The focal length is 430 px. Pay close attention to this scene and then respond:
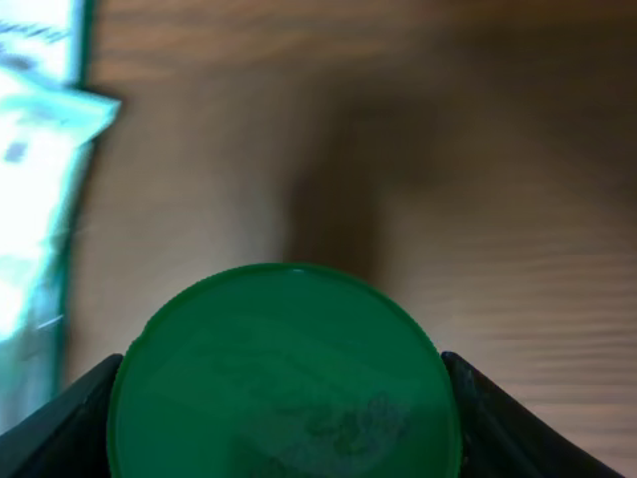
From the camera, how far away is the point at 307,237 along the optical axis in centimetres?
18.5

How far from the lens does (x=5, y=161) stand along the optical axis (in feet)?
0.531

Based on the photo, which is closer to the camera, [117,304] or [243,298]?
[243,298]

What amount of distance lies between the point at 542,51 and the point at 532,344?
0.382ft

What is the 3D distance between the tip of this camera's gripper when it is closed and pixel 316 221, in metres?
0.100

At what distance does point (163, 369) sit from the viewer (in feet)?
0.267

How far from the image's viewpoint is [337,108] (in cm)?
18.3

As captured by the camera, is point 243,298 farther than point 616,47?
No

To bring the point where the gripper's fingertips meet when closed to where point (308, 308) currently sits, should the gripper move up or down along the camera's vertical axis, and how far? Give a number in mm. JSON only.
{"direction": "up", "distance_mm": 20}

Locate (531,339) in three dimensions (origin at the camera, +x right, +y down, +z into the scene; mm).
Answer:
(85, 40, 180)

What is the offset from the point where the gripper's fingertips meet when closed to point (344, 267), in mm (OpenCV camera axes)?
(20, -22, 90)

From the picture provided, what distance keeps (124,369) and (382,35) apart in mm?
163

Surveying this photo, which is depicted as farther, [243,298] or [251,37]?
[251,37]

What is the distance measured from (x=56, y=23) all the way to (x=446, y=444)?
0.216m

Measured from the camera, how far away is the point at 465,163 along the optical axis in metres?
0.180

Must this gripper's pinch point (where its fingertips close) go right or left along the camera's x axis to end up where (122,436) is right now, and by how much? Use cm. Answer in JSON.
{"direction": "left", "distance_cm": 2.6}

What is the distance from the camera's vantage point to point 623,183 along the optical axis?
0.579 ft

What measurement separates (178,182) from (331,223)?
70mm

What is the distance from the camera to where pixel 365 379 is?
0.086 metres

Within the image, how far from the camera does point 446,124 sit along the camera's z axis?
0.591 feet

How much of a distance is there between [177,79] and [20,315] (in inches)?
4.85

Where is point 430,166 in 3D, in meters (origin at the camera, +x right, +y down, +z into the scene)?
(0.045, -0.030, 0.181)

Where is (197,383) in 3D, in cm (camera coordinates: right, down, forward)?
(-2.3, 2.8, 8.1)

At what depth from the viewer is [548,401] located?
180 millimetres

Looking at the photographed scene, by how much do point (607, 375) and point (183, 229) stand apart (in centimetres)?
18.3
